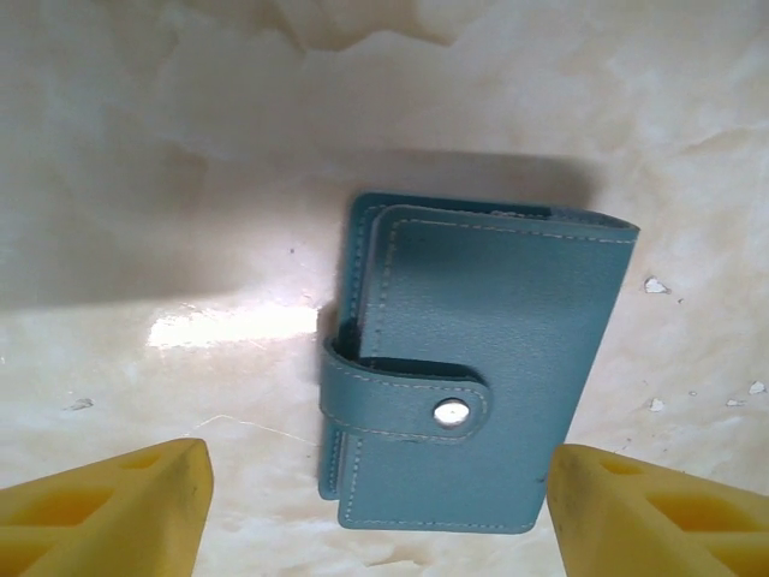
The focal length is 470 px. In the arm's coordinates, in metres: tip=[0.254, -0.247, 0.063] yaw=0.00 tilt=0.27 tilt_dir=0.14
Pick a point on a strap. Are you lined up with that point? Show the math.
Strap: at (369, 402)
Where the gripper would land: (347, 375)
Offset right in the picture ~ 0.005 m
Offset up in the picture ~ -0.008 m
Picture right, in the arm's axes = (cos(yaw), sin(yaw)) = (cos(0.00), sin(0.00)) = (1.000, 0.000)
Picture up, in the arm's axes = (-sin(yaw), cos(yaw)) = (0.000, 1.000)
Move = offset right * picture right + offset up * picture up = 0.005 * (1.000, 0.000) + (-0.008) * (0.000, 1.000) = (0.005, -0.008) m
New position = tip + move = (0.254, -0.247) + (0.005, -0.008) = (0.259, -0.255) m
Length of the move = sqrt(0.005**2 + (-0.008)**2) = 0.009 m
Lined up (within 0.02 m)? 0.009 < 0.02, so yes
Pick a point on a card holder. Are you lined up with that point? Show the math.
Card holder: at (476, 305)
Where the gripper would land: (347, 375)
Offset right in the picture ~ 0.033 m
Offset up in the picture ~ 0.018 m
Picture right, in the arm's axes = (cos(yaw), sin(yaw)) = (cos(0.00), sin(0.00)) = (1.000, 0.000)
Picture up, in the arm's axes = (-sin(yaw), cos(yaw)) = (0.000, 1.000)
Move = offset right * picture right + offset up * picture up = 0.033 * (1.000, 0.000) + 0.018 * (0.000, 1.000) = (0.033, 0.018) m
New position = tip + move = (0.254, -0.247) + (0.033, 0.018) = (0.287, -0.229) m
Length of the move = sqrt(0.033**2 + 0.018**2) = 0.038 m
Lined up (within 0.02 m)? 0.038 >= 0.02, so no
